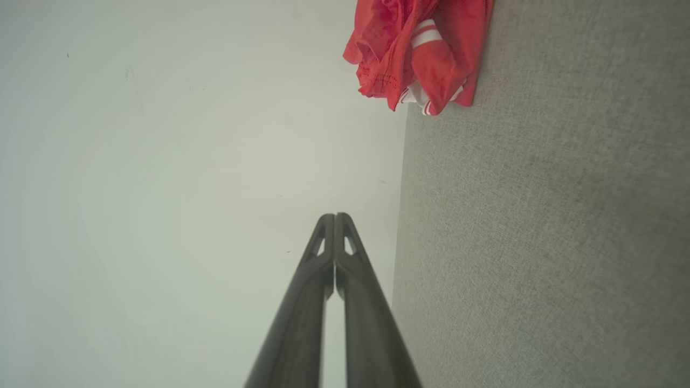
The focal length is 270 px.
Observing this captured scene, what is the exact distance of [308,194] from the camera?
633 mm

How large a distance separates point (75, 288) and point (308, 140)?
2.263 ft

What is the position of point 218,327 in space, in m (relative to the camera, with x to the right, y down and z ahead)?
(-0.350, 0.316, 0.719)

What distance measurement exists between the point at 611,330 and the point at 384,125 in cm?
52.5

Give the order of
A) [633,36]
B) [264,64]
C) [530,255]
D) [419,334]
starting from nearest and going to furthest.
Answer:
1. [633,36]
2. [530,255]
3. [419,334]
4. [264,64]

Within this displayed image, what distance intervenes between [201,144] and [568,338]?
0.646 meters

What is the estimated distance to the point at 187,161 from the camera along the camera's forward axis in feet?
1.901

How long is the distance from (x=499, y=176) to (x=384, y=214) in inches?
18.49

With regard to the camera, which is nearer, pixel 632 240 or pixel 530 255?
pixel 632 240

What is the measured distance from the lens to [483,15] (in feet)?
0.634

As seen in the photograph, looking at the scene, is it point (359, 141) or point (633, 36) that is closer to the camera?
point (633, 36)

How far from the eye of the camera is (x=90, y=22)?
451 mm

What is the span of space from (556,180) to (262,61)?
1.789ft

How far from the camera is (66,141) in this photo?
516 millimetres

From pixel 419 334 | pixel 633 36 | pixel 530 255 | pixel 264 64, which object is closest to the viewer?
pixel 633 36

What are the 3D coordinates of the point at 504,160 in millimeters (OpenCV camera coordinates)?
(114, -38, 188)

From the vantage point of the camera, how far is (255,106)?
0.551 m

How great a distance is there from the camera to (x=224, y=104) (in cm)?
54.1

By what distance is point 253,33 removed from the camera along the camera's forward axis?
497 millimetres

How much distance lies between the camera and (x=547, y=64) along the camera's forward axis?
0.488 ft

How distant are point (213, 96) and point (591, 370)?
648 mm

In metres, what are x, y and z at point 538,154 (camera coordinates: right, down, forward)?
(0.117, -0.035, 0.158)

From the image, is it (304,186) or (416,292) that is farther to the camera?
(304,186)
